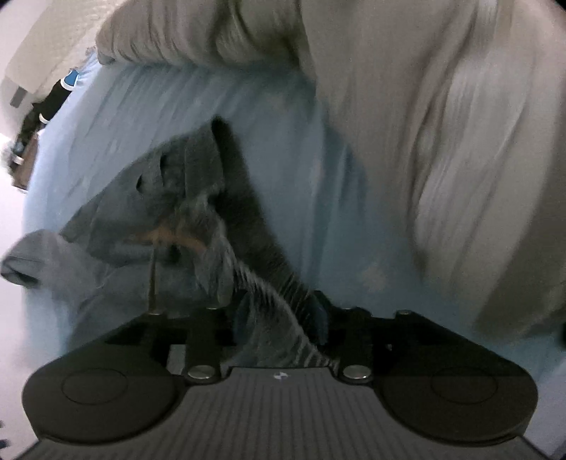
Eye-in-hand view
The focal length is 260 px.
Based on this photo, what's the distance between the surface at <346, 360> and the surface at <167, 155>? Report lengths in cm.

approx 29.9cm

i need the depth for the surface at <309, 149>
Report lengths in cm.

I'd say 26.6cm.

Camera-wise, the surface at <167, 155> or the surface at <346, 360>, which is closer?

The surface at <346, 360> is closer.

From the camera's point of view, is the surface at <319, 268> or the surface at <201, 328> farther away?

The surface at <319, 268> is the more distant one.

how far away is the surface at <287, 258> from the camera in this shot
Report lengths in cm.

About 24.4cm from the camera.

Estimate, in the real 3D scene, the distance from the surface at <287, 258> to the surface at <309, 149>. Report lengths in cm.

Around 11.6cm, point to point.

